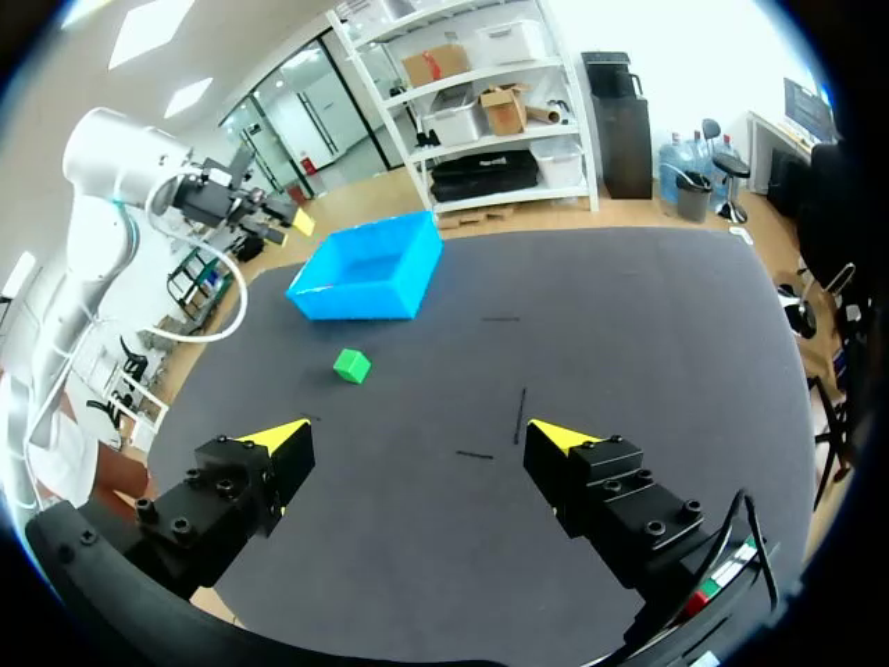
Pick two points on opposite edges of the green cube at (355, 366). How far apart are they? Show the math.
Real size ≈ 4.6 cm
Endpoints: (336, 357), (369, 373)
Size in the image = √((369 − 336)² + (373 − 357)²) = 37 px
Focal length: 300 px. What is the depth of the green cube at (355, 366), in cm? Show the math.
Distance from the camera = focal length × real size / size in the image = 300 × 4.6 / 37 = 37.3 cm
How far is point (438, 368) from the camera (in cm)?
33.6
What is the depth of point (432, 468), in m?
0.26
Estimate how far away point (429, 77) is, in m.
1.22
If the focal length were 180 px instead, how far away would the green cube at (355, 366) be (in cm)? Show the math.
Distance from the camera = focal length × real size / size in the image = 180 × 4.6 / 37 = 22.4 cm
